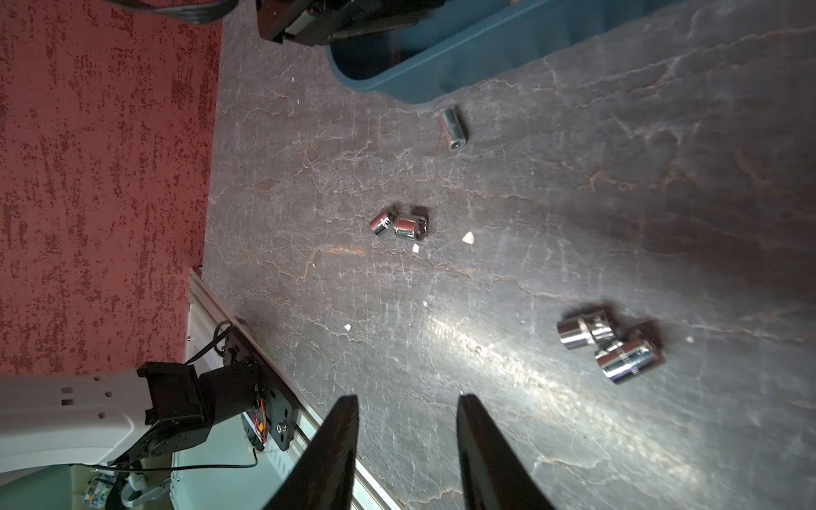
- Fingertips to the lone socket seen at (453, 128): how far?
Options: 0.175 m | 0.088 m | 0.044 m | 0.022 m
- 0.175 m
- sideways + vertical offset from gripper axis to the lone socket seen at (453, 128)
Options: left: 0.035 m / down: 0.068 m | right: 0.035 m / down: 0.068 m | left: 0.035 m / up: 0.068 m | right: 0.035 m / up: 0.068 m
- right: 0.035 m / up: 0.068 m
